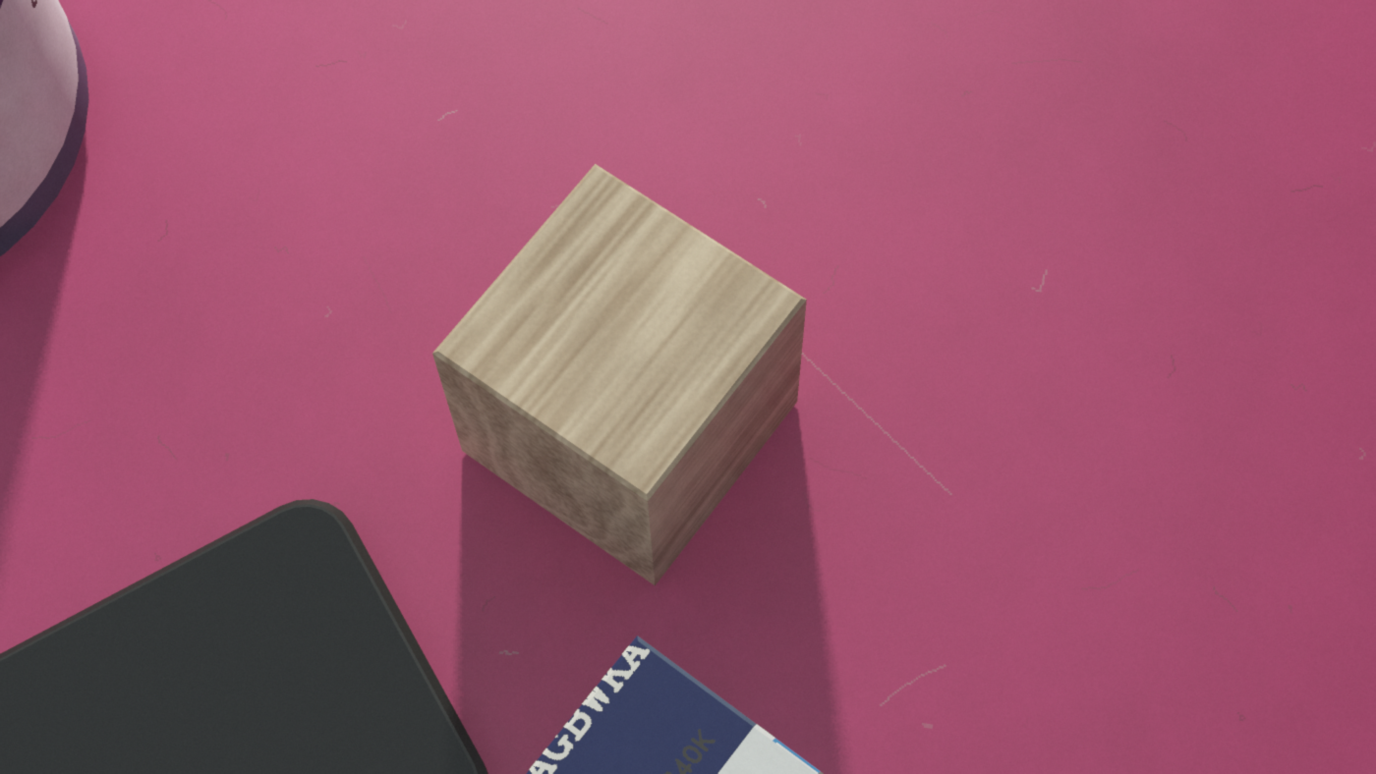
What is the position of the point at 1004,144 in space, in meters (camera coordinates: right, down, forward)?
(0.061, -0.047, 0.394)

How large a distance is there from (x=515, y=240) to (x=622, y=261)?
56 mm

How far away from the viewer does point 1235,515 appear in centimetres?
36.3

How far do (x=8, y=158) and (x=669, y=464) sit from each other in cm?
13.7

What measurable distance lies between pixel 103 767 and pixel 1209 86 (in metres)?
0.241

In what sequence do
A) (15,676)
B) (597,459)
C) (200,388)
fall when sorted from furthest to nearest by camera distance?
(200,388), (15,676), (597,459)

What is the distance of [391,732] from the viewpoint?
34.0 centimetres

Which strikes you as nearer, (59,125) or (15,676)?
(15,676)

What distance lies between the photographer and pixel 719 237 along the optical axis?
386mm

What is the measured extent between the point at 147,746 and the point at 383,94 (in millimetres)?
135

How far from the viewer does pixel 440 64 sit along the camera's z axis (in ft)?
1.322

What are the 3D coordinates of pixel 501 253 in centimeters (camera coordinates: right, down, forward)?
(-3.5, -2.5, 38.6)

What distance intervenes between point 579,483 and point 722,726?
5.0 cm

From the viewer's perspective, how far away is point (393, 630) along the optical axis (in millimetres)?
347

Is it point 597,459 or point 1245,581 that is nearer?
point 597,459

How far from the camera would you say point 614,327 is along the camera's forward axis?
331 mm

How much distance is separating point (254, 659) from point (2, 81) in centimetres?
10.9

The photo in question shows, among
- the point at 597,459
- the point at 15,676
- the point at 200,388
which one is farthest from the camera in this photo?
the point at 200,388

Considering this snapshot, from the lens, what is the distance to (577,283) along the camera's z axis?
334mm

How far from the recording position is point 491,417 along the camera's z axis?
1.110 feet

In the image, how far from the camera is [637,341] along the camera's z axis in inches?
12.99

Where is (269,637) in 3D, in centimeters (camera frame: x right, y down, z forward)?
(-7.1, 4.3, 34.7)
